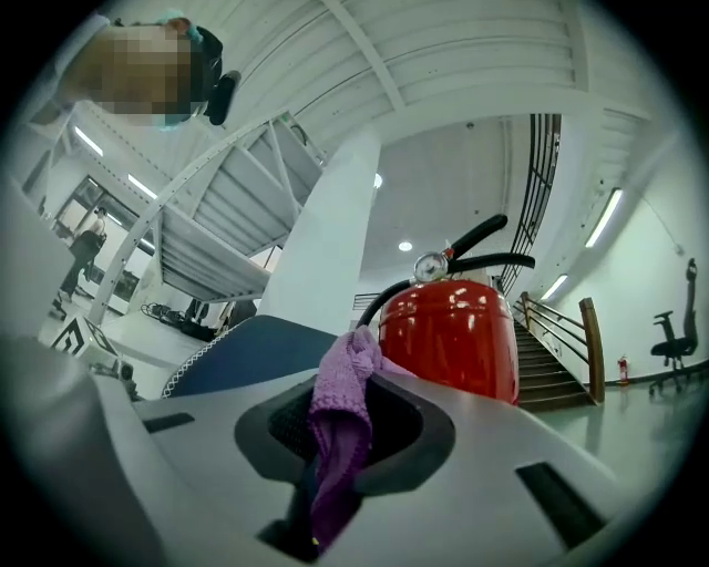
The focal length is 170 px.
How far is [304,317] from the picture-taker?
0.463 m

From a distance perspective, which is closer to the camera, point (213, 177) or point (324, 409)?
point (324, 409)

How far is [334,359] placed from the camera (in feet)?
0.320

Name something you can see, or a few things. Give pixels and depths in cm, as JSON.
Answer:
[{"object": "extinguisher", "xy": [454, 331], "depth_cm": 9.7}, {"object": "cloth", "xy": [337, 426], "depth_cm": 7.3}]

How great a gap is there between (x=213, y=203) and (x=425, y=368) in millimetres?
1303

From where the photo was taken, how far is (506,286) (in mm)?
3726

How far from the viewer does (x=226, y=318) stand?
386.4 cm

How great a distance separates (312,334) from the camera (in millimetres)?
386

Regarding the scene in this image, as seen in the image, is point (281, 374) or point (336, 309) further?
point (336, 309)

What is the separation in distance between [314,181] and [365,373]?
1293 mm

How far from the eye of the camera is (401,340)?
4.57 inches

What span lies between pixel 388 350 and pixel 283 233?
108.9cm

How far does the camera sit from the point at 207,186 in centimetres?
68.7

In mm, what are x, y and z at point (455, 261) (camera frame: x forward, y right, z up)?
(157, 109, 25)

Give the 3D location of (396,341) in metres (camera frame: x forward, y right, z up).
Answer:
(0.120, 0.034, -0.042)

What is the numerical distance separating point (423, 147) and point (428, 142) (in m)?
0.174

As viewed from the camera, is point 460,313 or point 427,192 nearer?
point 460,313

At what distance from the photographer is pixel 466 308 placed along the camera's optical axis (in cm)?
10.0
